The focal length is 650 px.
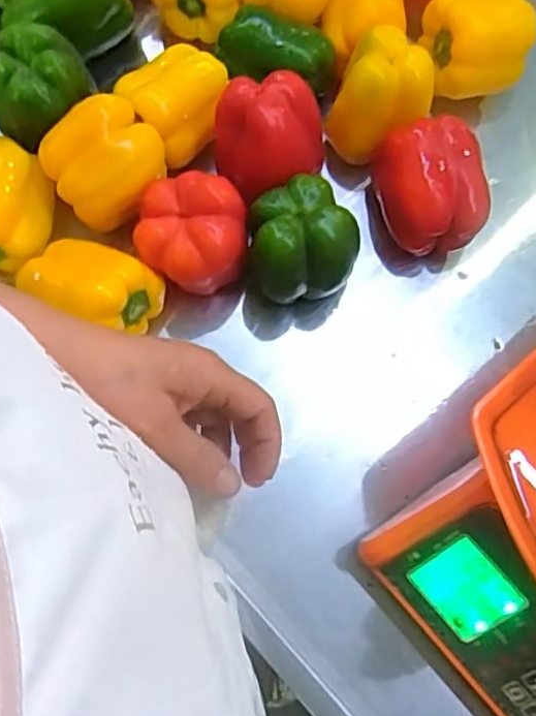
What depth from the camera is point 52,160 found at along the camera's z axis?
47.2 cm

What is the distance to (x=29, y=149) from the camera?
20.07 inches

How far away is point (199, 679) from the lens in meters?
0.21

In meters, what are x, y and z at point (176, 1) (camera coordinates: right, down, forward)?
(-0.077, -0.298, 0.547)

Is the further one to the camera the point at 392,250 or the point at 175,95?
the point at 392,250

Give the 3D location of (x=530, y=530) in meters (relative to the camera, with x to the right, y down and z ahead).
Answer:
(0.154, 0.102, 0.384)

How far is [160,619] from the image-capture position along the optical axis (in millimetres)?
203

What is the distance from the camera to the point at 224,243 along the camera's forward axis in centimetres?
46.3

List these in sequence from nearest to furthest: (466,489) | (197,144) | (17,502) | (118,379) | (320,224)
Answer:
(17,502) < (118,379) < (466,489) < (320,224) < (197,144)

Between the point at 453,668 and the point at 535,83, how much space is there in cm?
51.1

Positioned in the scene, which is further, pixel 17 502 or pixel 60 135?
pixel 60 135

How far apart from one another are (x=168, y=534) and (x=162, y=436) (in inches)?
3.34

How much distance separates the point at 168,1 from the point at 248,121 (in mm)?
171

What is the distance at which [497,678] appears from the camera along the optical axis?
0.43 metres

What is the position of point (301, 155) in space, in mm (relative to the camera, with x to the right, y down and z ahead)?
(25, -151, 489)

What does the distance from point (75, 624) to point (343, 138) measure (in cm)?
44.1

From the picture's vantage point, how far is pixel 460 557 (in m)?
0.43

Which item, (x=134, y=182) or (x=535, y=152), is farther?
(x=535, y=152)

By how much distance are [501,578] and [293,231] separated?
0.27 meters

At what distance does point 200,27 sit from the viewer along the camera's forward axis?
562 millimetres

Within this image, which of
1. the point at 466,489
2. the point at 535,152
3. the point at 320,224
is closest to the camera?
the point at 466,489

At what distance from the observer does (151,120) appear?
494mm

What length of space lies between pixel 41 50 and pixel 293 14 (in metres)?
0.20
